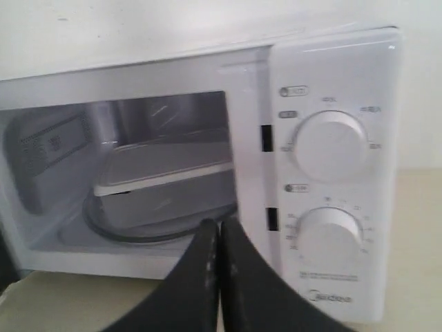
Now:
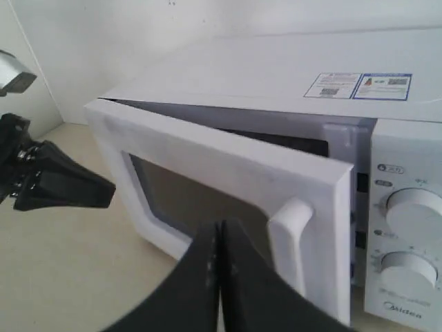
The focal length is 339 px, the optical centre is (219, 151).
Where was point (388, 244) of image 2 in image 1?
[302, 202]
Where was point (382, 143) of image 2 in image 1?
[281, 58]
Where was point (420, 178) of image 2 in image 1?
[328, 95]
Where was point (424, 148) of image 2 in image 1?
[325, 55]
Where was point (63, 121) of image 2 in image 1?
out of view
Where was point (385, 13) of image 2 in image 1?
[273, 13]
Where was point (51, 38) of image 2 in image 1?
out of view
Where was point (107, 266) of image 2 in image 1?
out of view
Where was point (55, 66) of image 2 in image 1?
out of view
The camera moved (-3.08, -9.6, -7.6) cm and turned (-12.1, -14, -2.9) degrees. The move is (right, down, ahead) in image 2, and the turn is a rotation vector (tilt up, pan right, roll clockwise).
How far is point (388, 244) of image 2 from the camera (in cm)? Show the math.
In image 1: (302, 202)
Lens distortion: small
Corrected for the turn = (302, 202) rotated by (12.1, 14, 2.9) degrees = (395, 138)
Shift in y = 138 - 244 = -106 px
Pixels from centre = 138 - 151 = -13 px
Depth = (focal length * move down - pixels from centre * move ahead) / shift = (339 * (-9.6) - (-13) * (-7.6)) / (-106) = (-3254.4 - 98.8) / (-106) = -3353.2 / (-106) = 31.6 cm
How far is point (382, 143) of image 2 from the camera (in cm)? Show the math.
In image 1: (281, 58)
Lens distortion: small
Corrected for the turn = (281, 58) rotated by (12.1, 14, 2.9) degrees = (391, -31)
Shift in y = -31 - 143 = -174 px
Pixels from centre = -31 - 151 = -182 px
Depth = (focal length * move down - pixels from centre * move ahead) / shift = (339 * (-9.6) - (-182) * (-7.6)) / (-174) = (-3254.4 - 1383.2) / (-174) = -4637.6 / (-174) = 26.7 cm
